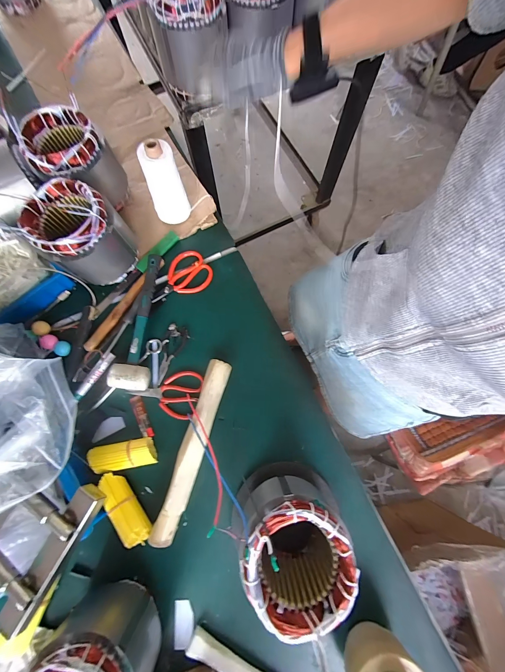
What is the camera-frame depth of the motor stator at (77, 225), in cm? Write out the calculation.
Edge pixels: (34, 194), (126, 277)
True size across the line of sight ≈ 25.1 cm
Apparent size = √((126 - 34)² + (277 - 194)²) = 124 px
Focal length ≈ 270 px
Distance = focal length × true size / apparent size = 270 × 25.1 / 124 = 54.7 cm
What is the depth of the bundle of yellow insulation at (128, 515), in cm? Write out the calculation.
Edge pixels: (104, 474), (143, 545)
True size across the line of sight ≈ 14.9 cm
Apparent size = √((143 - 104)² + (545 - 474)²) = 81 px
Distance = focal length × true size / apparent size = 270 × 14.9 / 81 = 49.7 cm
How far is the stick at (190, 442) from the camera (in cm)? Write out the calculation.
Edge pixels: (222, 361), (159, 548)
True size across the line of sight ≈ 37.8 cm
Apparent size = √((222 - 159)² + (548 - 361)²) = 197 px
Distance = focal length × true size / apparent size = 270 × 37.8 / 197 = 51.8 cm
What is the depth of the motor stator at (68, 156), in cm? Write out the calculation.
Edge pixels: (15, 137), (127, 179)
True size across the line of sight ≈ 25.9 cm
Apparent size = √((127 - 15)² + (179 - 137)²) = 120 px
Distance = focal length × true size / apparent size = 270 × 25.9 / 120 = 58.3 cm
